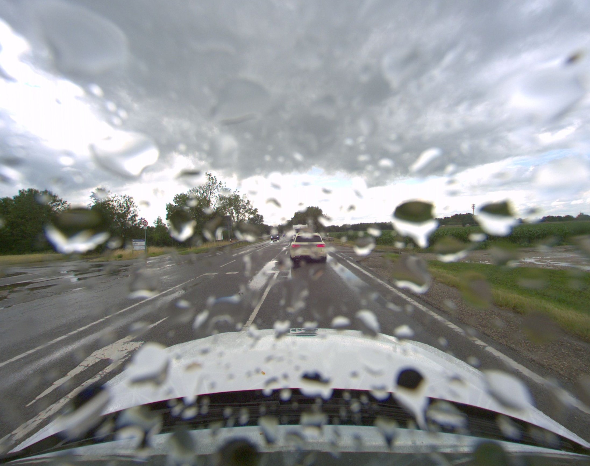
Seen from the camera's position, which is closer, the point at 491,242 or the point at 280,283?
the point at 280,283

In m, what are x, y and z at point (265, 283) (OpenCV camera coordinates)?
(-0.85, 1.47, 7.71)

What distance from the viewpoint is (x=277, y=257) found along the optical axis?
16049 millimetres

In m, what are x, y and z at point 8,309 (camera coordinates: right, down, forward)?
(-6.83, 1.81, 6.21)

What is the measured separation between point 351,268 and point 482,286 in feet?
14.6

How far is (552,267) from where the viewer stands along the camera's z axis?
11797 mm

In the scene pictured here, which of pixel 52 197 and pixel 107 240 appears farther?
pixel 52 197

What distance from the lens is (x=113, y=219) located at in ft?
161

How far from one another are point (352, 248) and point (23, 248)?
179 feet

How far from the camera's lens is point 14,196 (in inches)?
1733

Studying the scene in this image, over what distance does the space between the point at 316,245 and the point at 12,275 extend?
1640 centimetres

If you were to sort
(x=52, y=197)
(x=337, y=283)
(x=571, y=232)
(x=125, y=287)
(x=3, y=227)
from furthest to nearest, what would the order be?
(x=52, y=197)
(x=3, y=227)
(x=571, y=232)
(x=125, y=287)
(x=337, y=283)

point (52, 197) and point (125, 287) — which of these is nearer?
point (125, 287)

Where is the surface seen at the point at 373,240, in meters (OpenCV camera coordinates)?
(11.22, 1.06, 37.23)

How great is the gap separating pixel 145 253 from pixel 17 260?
16.6 meters

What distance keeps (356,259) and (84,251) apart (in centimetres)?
4640

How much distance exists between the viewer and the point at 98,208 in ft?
139

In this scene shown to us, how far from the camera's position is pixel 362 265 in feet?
37.6

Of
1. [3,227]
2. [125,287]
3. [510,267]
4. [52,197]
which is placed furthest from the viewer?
[52,197]

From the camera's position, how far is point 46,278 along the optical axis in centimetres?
1198

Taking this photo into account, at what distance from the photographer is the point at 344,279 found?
8170mm

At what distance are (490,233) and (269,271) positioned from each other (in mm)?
24242

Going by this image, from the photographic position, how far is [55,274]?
13.3 meters
